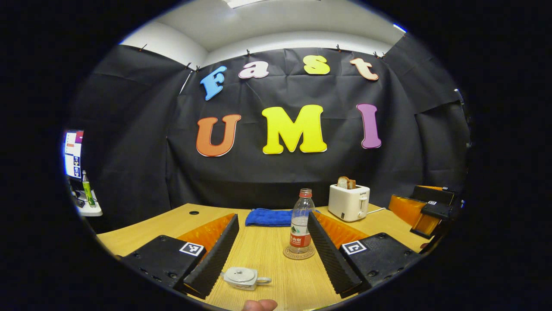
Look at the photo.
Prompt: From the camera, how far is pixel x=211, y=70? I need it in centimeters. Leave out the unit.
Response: 87.9

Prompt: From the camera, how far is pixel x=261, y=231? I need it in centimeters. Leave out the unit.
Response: 46.2

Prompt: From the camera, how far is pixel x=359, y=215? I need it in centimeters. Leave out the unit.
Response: 43.9

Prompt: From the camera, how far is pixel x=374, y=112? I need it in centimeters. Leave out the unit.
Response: 63.3

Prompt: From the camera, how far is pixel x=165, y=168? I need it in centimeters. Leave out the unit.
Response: 73.0

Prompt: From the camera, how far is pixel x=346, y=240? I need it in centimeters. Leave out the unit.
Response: 7.7

